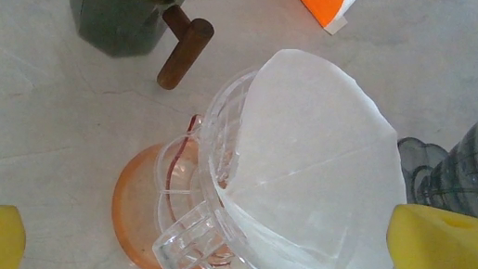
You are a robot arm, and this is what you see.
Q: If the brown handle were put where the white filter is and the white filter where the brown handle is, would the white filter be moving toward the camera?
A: no
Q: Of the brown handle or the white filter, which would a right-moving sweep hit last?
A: the white filter
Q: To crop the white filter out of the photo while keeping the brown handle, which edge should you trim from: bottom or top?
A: bottom
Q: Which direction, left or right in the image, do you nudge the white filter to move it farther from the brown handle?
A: right
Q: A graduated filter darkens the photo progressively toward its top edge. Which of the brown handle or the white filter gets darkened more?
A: the brown handle
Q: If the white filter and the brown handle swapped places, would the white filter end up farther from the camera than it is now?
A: yes
